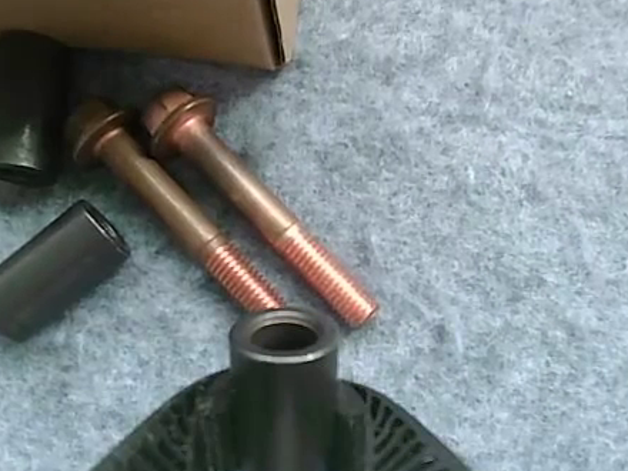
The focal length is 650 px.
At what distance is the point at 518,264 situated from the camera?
0.161m

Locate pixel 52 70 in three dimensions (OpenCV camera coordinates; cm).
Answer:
(-6.5, -4.1, 16.6)

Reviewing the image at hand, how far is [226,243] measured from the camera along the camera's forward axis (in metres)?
0.159

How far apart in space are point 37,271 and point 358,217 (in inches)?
3.05

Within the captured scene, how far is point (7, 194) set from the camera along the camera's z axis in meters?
0.172

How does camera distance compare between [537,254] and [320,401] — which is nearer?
[320,401]

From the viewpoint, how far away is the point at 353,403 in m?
0.114

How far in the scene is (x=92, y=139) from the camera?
160 mm

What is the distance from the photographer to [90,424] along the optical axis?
0.158 metres

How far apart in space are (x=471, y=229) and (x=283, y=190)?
49 millimetres

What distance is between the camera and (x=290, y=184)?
168mm

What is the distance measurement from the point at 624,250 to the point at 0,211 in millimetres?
159

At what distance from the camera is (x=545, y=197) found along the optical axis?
0.164 metres

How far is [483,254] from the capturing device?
162mm

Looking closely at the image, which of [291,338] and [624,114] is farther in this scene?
[624,114]

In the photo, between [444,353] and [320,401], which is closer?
[320,401]

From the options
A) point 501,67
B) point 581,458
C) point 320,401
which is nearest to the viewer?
point 320,401

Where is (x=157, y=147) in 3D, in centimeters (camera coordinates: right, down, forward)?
(-3.8, -2.1, 16.2)

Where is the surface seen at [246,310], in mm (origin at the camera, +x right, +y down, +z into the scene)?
(-17, 18, 159)

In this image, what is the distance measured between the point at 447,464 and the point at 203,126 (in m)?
0.102

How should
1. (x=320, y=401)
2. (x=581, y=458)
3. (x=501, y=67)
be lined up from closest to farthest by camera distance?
1. (x=320, y=401)
2. (x=581, y=458)
3. (x=501, y=67)

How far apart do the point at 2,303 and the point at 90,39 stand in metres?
0.068

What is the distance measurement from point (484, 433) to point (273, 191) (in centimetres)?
8.0
